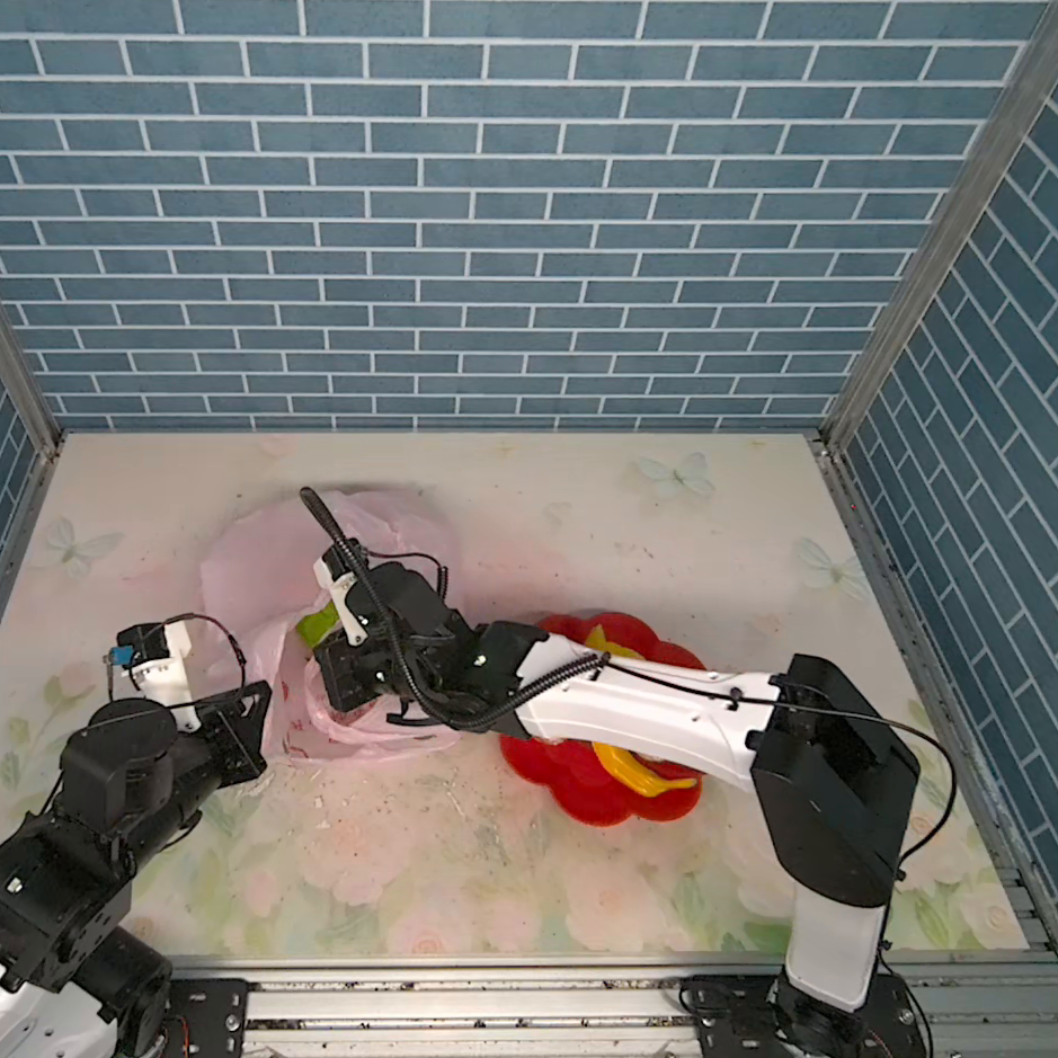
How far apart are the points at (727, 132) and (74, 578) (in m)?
0.948
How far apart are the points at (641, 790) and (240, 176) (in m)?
0.813
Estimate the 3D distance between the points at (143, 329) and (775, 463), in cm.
92.6
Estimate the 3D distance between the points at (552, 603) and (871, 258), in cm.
59.5
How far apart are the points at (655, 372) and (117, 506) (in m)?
0.783
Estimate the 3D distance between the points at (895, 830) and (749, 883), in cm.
39.4
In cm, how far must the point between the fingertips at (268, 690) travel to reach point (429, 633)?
18.1
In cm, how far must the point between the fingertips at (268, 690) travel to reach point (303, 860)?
22.5
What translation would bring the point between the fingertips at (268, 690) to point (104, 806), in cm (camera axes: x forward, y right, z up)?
-22.5, -6.4, -2.3
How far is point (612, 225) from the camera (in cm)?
101.2
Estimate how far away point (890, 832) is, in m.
0.489
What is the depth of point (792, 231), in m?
1.020
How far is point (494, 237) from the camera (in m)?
1.020
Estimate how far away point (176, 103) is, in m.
0.896
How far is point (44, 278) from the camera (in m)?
1.067
